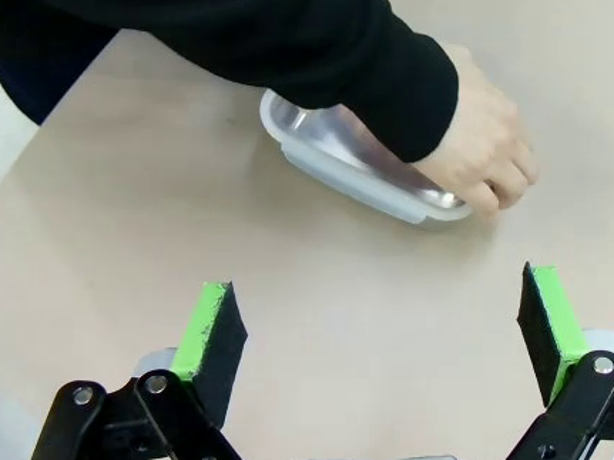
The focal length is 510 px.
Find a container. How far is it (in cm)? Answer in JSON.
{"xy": [329, 155], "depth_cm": 40.2}
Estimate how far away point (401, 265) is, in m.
0.420
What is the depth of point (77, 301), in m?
0.363
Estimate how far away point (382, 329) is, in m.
0.393
